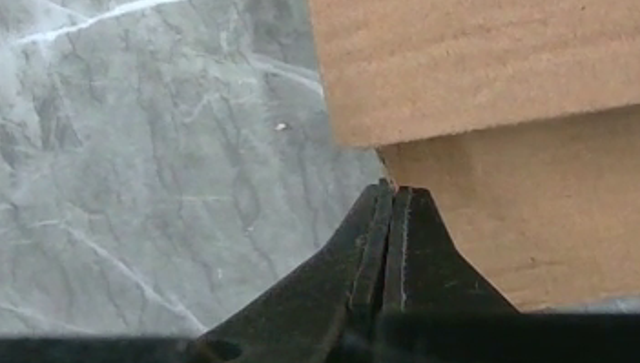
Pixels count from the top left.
Input: So how far away from us is the point at 46,79 in this picture?
Output: 18.8 cm
Input: Work out how far the point at 566,97 is from the point at 341,197.
Output: 7.7 cm
Input: What depth does the camera see the point at 341,197 at?
Output: 18.3 cm
